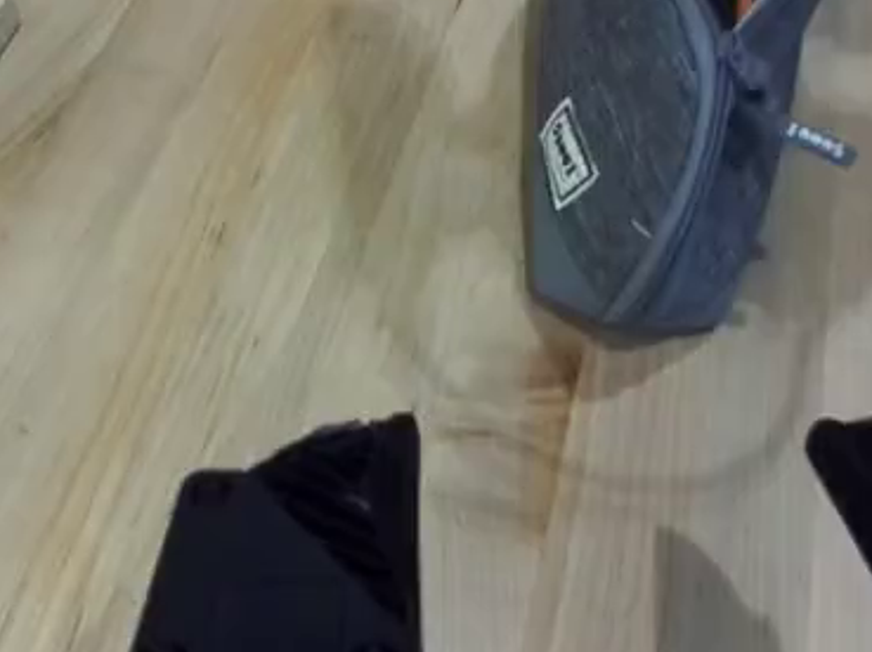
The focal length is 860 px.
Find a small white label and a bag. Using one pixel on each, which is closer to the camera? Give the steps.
Small white label: at (568, 164), depth ≈ 31.1 cm
Bag: at (669, 76), depth ≈ 27.9 cm
Depths: 27.9 < 31.1
Answer: bag
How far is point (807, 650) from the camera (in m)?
0.281
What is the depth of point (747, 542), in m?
0.296
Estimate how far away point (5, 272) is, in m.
0.314
